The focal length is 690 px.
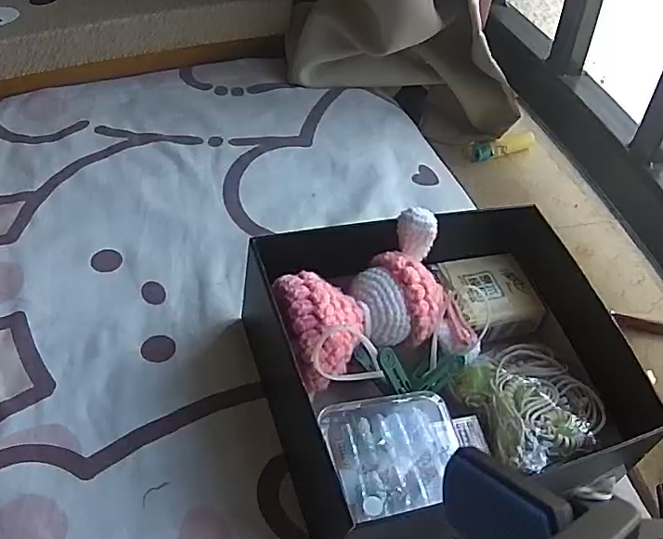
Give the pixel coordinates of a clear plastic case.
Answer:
(389,441)

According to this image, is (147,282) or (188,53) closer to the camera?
(147,282)

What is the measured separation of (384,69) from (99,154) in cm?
27.2

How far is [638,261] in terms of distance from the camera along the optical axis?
600 mm

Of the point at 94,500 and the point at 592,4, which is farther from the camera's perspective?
the point at 592,4

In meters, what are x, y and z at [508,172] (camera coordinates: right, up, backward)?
(0.175, 0.094, -0.661)

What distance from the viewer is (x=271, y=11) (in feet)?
1.979

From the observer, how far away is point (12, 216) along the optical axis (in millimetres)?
465

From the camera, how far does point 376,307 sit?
0.382 metres

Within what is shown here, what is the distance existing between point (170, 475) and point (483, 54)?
1.481 ft

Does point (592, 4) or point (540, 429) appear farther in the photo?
point (592, 4)

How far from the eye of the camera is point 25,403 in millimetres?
364

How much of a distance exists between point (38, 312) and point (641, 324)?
1.530 ft

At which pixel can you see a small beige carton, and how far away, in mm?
(491, 288), 443 mm

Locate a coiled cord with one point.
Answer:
(542,404)

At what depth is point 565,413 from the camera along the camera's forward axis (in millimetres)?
377

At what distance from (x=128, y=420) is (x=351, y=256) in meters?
0.163

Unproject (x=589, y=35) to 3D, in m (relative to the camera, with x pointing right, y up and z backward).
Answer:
(0.233, 0.203, -0.559)

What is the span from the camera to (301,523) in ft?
1.130

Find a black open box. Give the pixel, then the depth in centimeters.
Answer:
(604,328), 39.7 centimeters

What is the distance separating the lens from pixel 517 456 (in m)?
0.351
